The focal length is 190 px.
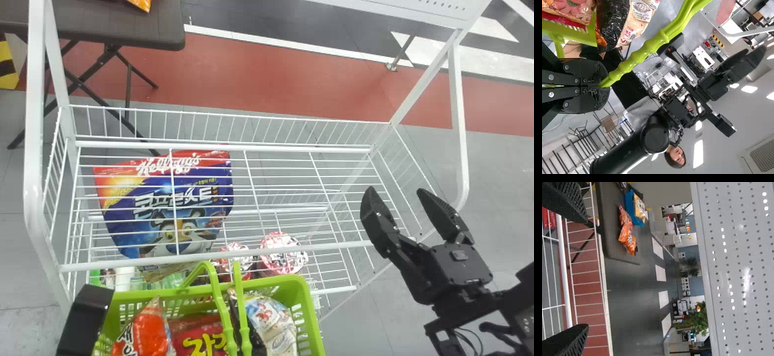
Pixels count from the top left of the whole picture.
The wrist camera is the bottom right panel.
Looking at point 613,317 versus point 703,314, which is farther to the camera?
point 703,314

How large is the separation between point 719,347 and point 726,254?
0.669 ft

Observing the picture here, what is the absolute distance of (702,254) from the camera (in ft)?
1.399

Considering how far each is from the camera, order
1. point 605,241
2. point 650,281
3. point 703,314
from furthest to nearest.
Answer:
point 703,314, point 650,281, point 605,241

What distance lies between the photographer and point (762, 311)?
39.7 cm

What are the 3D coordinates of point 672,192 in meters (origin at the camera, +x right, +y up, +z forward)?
(0.154, 0.841, 2.092)

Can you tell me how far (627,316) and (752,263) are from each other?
10.606ft

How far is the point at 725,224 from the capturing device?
16.53 inches

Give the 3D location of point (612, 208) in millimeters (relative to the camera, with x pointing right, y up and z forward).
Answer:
(-316, 417, 1346)

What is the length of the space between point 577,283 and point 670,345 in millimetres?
4779

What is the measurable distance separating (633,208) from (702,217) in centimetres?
127.0

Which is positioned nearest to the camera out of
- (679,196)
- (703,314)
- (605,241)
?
(605,241)

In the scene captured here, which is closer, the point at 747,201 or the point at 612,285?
the point at 747,201

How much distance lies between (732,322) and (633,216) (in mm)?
1393

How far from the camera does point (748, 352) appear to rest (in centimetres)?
39.7

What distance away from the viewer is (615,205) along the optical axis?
141.7 centimetres

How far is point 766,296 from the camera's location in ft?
1.305

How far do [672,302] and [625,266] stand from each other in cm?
502.4

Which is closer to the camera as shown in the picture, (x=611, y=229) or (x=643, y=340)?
(x=611, y=229)

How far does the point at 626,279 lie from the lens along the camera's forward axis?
143.49 inches

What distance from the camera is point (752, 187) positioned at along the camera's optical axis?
412 millimetres

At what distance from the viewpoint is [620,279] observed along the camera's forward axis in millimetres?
3389

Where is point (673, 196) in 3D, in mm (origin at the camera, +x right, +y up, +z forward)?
(179, 829, 2201)
